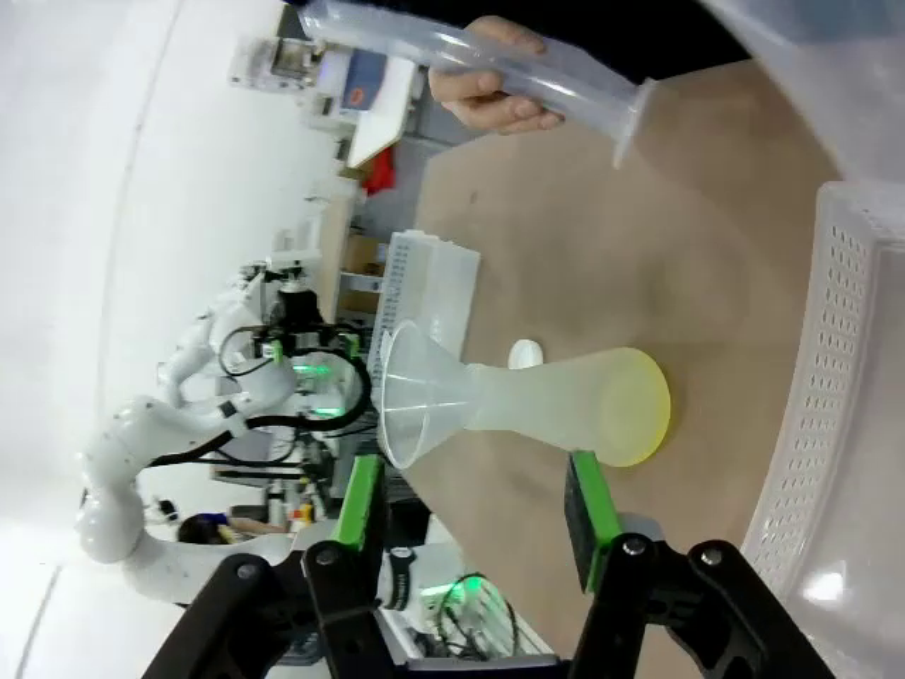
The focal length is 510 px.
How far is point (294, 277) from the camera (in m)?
0.693
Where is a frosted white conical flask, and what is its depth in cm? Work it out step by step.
Location: (601, 402)
Opposite edges: (382, 394), (668, 394)
Size in the image = 668 − 382 = 286 px
Physical size ≈ 22.8 cm
Depth = focal length × physical size ÷ size in the image = 510 × 22.8 ÷ 286 = 40.7 cm
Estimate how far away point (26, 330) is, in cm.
317.3
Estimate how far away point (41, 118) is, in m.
2.848
